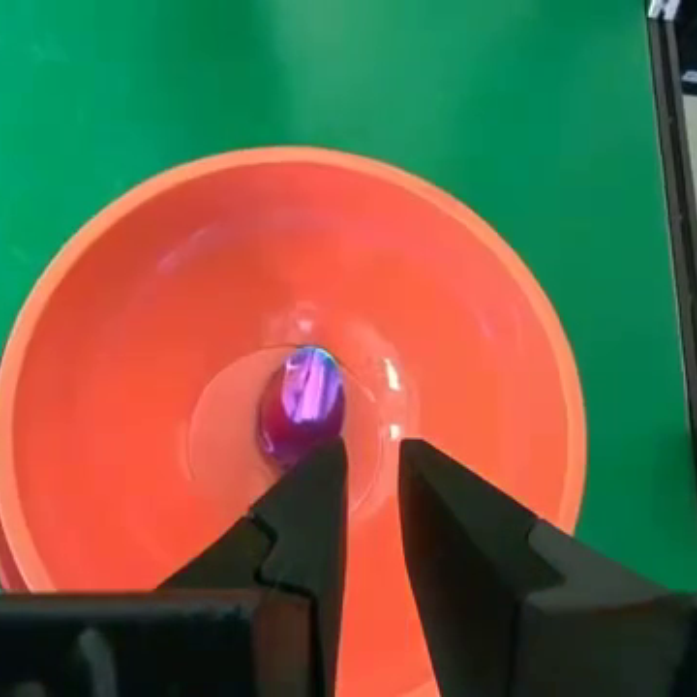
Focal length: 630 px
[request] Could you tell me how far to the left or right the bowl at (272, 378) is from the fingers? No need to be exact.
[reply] Looks like 4 cm left.
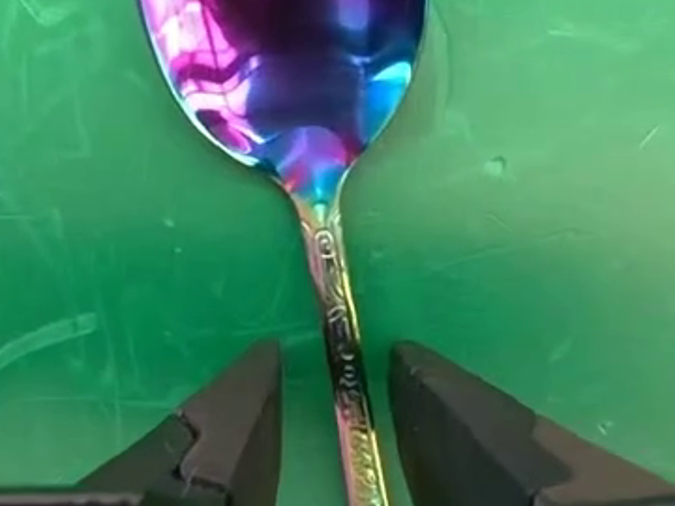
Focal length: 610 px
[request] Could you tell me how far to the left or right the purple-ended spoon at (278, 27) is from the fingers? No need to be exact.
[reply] Looks like 1 cm left.
